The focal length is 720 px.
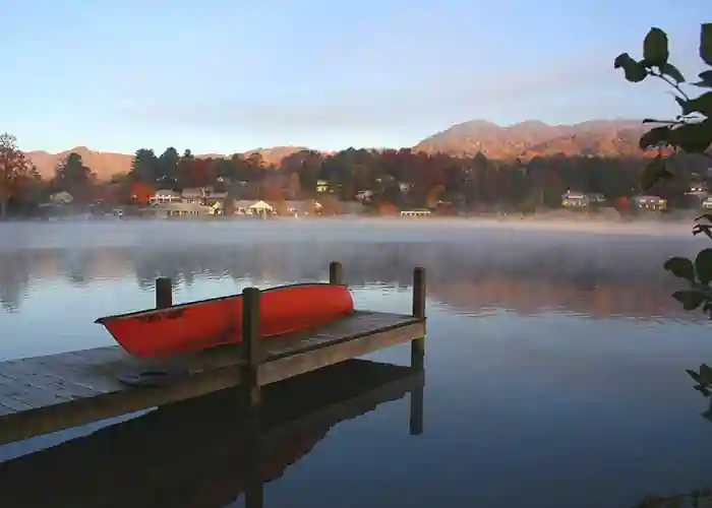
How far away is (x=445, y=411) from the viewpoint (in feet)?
22.5

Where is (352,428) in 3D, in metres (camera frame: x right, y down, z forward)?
(-0.03, 1.57, 6.50)

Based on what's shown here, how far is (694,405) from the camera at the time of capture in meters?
7.03

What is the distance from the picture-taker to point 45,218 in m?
62.7

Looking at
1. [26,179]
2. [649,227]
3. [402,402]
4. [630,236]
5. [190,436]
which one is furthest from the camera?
[26,179]

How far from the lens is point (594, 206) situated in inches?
2741

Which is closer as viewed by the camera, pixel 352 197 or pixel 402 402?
pixel 402 402

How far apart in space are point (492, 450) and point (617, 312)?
7.80m

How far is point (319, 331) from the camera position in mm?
7359

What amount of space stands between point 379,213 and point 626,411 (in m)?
71.8

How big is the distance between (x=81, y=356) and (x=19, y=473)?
1.19 metres

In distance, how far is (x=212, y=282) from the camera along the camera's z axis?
53.0 ft

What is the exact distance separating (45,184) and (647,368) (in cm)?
7929

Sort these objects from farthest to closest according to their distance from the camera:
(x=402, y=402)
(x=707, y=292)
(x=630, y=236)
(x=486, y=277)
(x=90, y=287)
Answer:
1. (x=630, y=236)
2. (x=486, y=277)
3. (x=90, y=287)
4. (x=402, y=402)
5. (x=707, y=292)

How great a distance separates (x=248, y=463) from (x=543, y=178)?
7559 cm

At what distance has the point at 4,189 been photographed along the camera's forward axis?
66125 mm

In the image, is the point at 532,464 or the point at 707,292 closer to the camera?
the point at 707,292

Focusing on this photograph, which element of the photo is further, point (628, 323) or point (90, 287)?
point (90, 287)

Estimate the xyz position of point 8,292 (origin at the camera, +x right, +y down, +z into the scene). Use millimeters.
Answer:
(-6868, 754, 14312)

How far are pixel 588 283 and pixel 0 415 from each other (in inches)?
580

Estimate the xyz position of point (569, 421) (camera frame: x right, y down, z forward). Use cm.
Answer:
(193, 151, 654)

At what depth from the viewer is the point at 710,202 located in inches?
58.9

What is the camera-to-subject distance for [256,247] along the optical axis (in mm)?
29719
